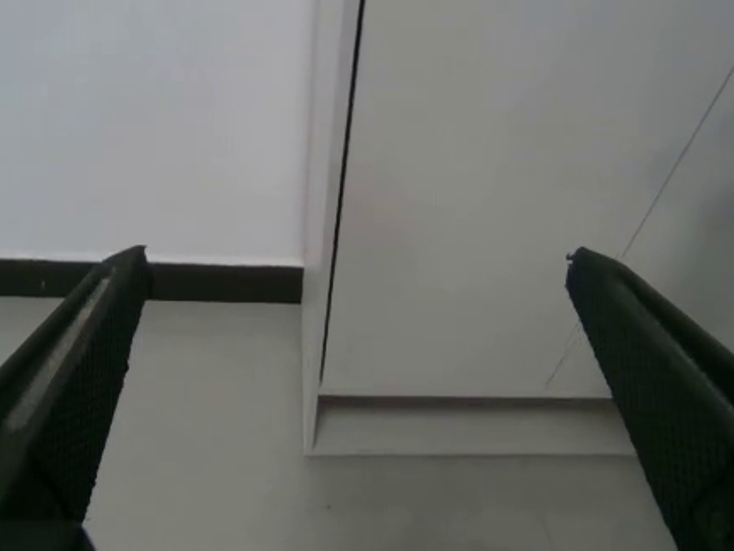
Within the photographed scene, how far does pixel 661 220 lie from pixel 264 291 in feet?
1.469

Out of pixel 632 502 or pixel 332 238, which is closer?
pixel 332 238

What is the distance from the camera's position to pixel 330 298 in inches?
16.61

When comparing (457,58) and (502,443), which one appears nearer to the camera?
(457,58)

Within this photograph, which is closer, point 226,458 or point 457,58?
point 457,58

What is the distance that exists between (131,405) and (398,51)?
0.479 meters

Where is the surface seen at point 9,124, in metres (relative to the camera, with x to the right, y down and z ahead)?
(-0.364, -0.154, 0.534)

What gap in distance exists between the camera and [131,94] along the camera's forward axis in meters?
0.530

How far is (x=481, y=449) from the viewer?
0.615 metres

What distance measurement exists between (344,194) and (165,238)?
1.166ft

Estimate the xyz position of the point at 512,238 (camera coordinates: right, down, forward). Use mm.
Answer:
(102, -26, 404)

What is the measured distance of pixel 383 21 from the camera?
0.962 ft

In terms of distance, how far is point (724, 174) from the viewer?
1.254ft

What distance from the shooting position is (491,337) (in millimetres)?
480

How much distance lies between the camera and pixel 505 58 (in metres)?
0.318

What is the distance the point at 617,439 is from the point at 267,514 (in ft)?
1.327

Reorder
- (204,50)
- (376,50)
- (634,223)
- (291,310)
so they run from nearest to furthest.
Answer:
1. (376,50)
2. (634,223)
3. (204,50)
4. (291,310)

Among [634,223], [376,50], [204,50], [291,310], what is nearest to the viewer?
[376,50]

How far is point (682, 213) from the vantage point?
40.0 cm

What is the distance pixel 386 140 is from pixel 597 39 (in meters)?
0.126

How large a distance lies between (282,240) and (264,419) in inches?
8.20

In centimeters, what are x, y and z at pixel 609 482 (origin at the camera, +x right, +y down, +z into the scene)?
(26.3, 22.6, 62.4)

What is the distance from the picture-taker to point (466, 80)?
322 mm
